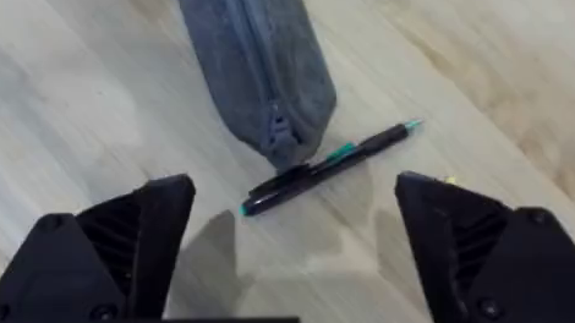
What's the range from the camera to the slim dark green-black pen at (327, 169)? Approx. 309 mm.
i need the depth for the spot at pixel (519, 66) Approx. 339 mm.
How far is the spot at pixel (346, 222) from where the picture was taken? Approx. 311 mm.
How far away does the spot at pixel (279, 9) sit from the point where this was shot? Approx. 257 mm.
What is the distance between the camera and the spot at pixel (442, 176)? Approx. 320 mm.
